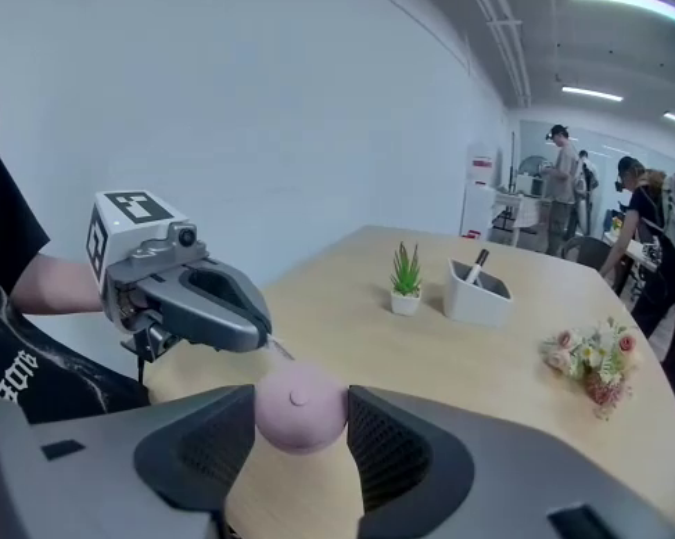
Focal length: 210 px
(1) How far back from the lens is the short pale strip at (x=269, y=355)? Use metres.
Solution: 0.318 m
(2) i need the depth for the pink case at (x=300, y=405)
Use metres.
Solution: 0.093 m
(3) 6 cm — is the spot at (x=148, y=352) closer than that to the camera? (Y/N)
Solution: N
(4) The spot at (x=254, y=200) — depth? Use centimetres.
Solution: 66.5 cm
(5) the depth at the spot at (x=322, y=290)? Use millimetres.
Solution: 501 mm
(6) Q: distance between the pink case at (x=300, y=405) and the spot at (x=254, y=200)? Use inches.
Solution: 27.6 in
